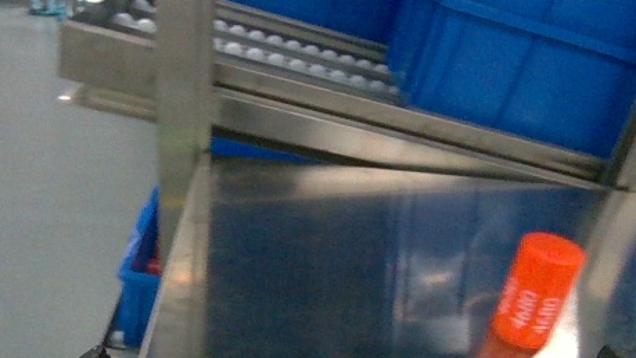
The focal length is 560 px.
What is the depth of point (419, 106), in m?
0.811
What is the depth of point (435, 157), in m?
0.756
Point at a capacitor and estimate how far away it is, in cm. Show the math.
Position in the image: (538, 292)
Opposite edges: (517, 347), (558, 235)
Span in pixels = sqrt((558 - 517)^2 + (347 - 235)^2) = 119 px
Actual span ≈ 9.3 cm
Depth = focal length * actual span / span in pixels = 560 * 9.3 / 119 = 43.8 cm
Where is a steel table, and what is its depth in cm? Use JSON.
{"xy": [269, 317], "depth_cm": 44.4}
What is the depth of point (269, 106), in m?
0.706
